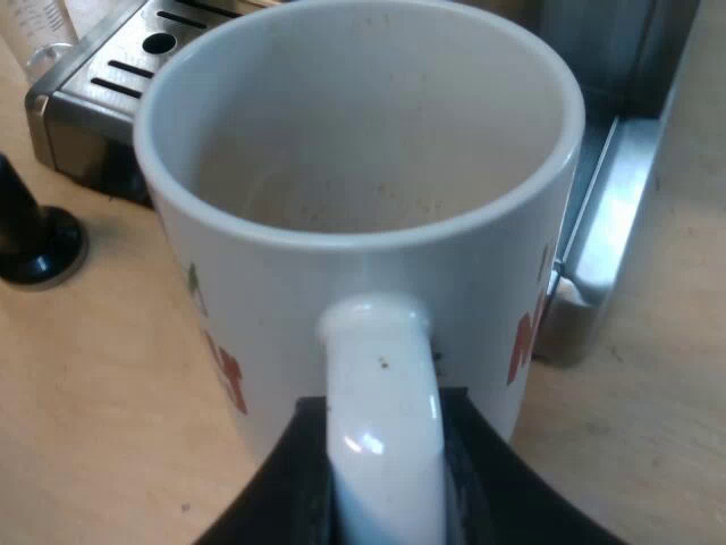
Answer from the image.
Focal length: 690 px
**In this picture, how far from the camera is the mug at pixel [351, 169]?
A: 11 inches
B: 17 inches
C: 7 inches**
C

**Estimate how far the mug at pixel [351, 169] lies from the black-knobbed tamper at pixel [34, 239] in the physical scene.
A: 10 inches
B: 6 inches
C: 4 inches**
A

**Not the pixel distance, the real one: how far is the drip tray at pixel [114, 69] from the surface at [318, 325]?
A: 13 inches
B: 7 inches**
A

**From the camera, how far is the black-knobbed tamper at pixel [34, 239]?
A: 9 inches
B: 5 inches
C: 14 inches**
C

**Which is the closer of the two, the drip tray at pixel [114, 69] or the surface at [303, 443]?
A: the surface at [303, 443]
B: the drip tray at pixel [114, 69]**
A

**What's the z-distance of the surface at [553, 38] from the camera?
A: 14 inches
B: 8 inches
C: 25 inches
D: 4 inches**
A

